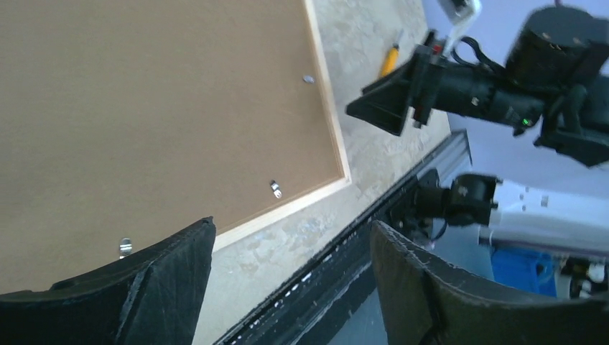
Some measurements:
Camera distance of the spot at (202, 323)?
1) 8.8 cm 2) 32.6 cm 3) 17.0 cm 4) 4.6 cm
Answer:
2)
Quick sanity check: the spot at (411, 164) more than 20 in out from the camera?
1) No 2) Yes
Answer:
2)
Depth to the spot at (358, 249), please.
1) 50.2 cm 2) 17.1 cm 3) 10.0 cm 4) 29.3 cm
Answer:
1)
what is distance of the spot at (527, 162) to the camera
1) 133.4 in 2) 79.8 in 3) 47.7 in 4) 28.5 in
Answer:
4)
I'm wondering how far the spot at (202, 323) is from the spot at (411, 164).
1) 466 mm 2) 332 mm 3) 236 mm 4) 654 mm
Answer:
1)
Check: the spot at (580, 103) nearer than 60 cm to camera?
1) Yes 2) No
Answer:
1)
